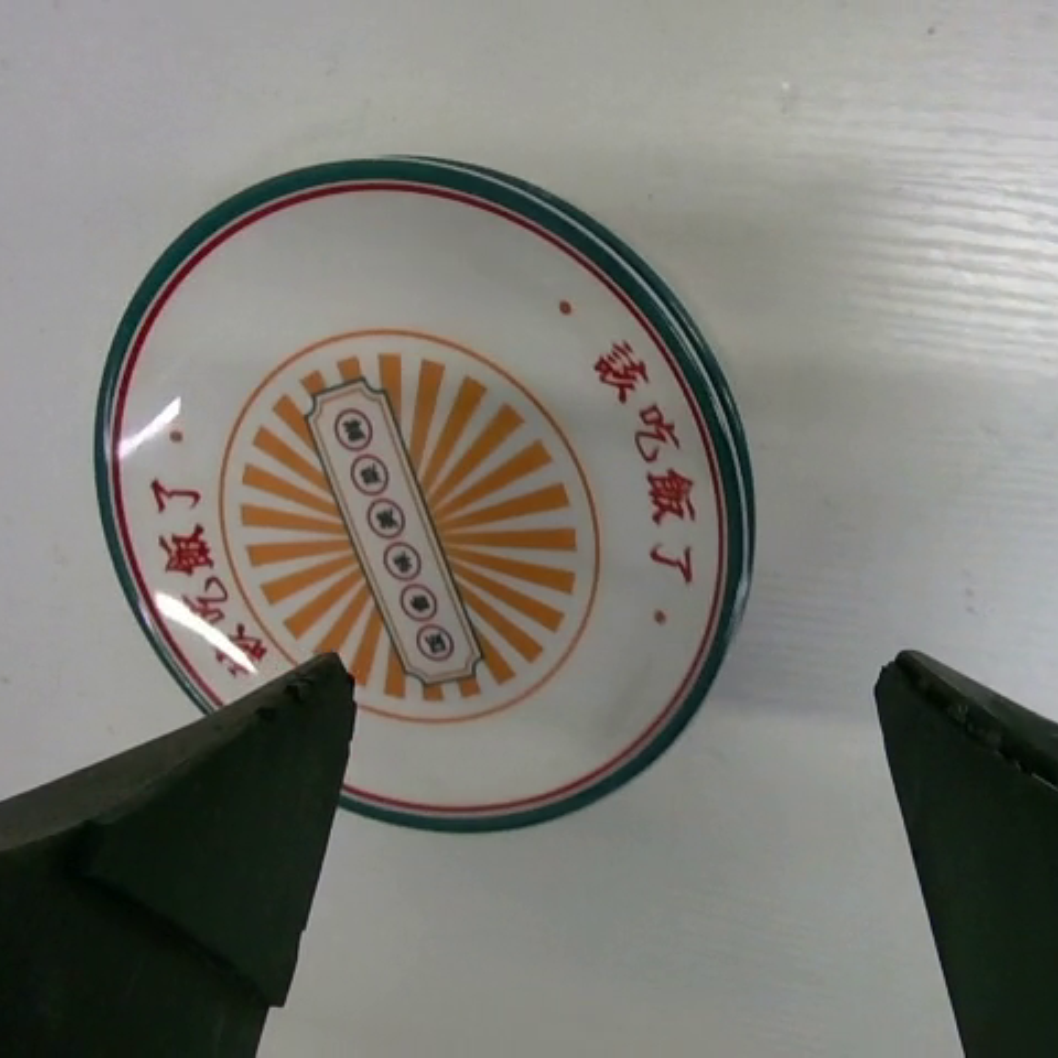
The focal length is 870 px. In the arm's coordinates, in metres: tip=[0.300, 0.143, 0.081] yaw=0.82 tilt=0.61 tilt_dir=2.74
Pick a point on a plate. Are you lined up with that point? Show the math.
Plate: pixel (419, 439)
Going straight down, the gripper lands at: (681, 554)
Error right in the image ≈ -0.070 m
Error up in the image ≈ 0.026 m
Image right, in the arm's axes = (cos(yaw), sin(yaw)) = (cos(0.82), sin(0.82)) = (0.682, 0.731)
Image up, in the arm's axes = (-sin(yaw), cos(yaw)) = (-0.731, 0.682)
Move = error right * image right + error up * image up = -0.070 * (0.682, 0.731) + 0.026 * (-0.731, 0.682) = (-0.067, -0.033) m
Target = tip + move = (0.300, 0.143) + (-0.067, -0.033) = (0.233, 0.110) m
Distance to move = sqrt((-0.067)^2 + (-0.033)^2) = 0.075 m
Lined up (within 0.02 m)? 0.075 >= 0.02, so no
